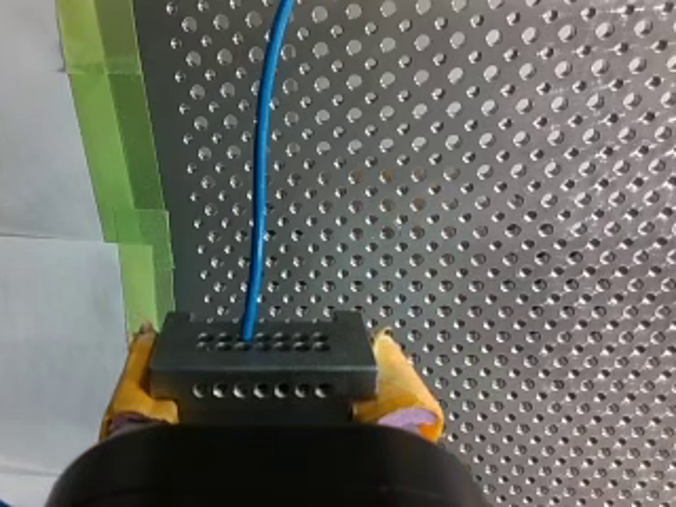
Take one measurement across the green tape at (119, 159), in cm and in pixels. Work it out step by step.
Real size ≈ 4.7 cm
Edge pixels: (90, 167), (155, 156)
Size in the image = √((155 − 90)² + (167 − 156)²) = 66 px
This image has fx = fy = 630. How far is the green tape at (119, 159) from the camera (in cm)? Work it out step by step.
Distance from the camera = focal length × real size ÷ size in the image = 630 × 4.7 ÷ 66 = 44.9 cm
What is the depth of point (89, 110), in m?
0.427
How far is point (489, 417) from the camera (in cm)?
48.1
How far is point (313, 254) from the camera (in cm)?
44.6
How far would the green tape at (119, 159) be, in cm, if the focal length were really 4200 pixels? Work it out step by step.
Distance from the camera = focal length × real size ÷ size in the image = 4200 × 4.7 ÷ 66 = 299.1 cm
